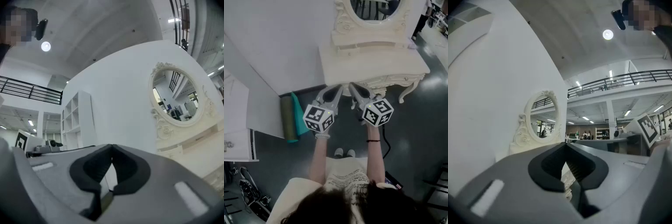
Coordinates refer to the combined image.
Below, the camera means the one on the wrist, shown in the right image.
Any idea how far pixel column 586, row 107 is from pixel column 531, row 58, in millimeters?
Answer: 3390 mm
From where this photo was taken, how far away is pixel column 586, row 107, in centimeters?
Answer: 351.2 cm
